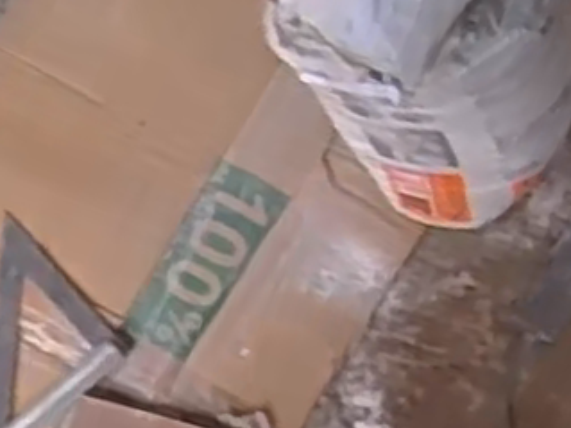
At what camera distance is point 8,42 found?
1.31m

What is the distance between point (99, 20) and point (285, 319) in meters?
0.37

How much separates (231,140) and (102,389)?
0.982 ft

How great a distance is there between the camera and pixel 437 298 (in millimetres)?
1269

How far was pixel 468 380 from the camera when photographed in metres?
1.24

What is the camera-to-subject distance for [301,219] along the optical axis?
1283mm

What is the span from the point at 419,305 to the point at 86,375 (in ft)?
1.15

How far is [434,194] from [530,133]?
19.5 centimetres

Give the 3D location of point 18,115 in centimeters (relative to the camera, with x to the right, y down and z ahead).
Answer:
(-27.5, -10.1, 130.1)

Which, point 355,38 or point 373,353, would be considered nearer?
point 355,38

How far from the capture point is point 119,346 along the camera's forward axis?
4.102ft

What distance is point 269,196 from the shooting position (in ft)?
4.21

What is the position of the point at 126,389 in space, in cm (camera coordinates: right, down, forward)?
(-16.2, 17.9, 124.3)

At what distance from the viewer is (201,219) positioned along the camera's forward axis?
128.3 centimetres

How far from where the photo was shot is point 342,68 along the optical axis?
893mm

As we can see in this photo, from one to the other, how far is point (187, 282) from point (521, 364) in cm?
35.5

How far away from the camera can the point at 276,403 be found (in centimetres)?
124.5

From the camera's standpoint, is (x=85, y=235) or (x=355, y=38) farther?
(x=85, y=235)

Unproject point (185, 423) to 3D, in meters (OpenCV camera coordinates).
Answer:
(-0.101, 0.212, 1.230)

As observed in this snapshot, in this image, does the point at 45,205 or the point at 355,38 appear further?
the point at 45,205

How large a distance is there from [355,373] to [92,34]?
1.475 feet
